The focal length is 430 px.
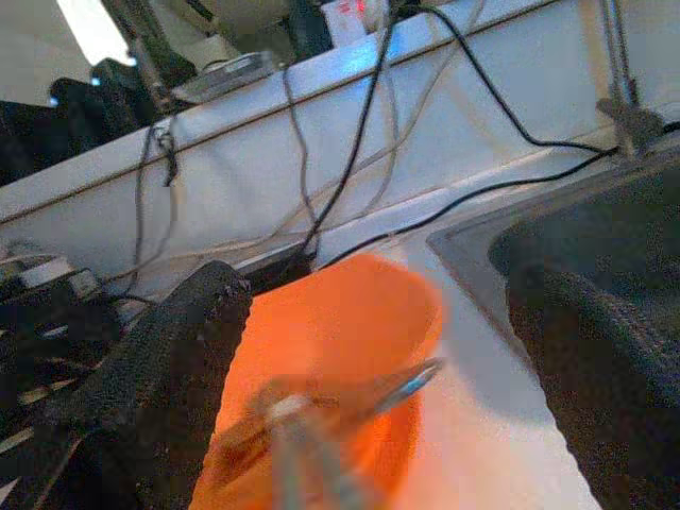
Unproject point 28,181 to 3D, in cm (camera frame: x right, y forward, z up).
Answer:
(-39.9, 53.4, 9.6)

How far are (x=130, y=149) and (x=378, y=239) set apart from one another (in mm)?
324

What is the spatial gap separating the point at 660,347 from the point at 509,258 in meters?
0.39

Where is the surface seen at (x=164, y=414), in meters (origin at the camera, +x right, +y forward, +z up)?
(-0.027, 0.064, -0.024)

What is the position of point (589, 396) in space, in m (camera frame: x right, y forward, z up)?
(0.042, 0.074, -0.024)

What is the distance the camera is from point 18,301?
1.566ft

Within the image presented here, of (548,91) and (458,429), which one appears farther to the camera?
(548,91)

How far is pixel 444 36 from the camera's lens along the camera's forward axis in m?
0.47

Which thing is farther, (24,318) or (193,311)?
(24,318)

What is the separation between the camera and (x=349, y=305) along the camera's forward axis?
0.26m

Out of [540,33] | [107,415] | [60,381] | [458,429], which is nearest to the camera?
[107,415]

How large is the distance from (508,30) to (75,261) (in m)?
0.62

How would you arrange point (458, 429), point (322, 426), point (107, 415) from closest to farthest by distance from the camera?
point (107, 415) < point (322, 426) < point (458, 429)

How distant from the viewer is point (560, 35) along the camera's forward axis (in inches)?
19.52

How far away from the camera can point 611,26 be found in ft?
1.49

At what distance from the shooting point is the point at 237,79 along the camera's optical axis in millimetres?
474

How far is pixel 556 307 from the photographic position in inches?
3.23

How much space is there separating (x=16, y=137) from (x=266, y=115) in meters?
0.34

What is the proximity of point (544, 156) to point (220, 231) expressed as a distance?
421mm

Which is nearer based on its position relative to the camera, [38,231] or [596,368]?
[596,368]

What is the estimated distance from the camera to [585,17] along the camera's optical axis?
1.612 ft

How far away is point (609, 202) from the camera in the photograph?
45.7cm

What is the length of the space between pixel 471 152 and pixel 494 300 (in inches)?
11.47
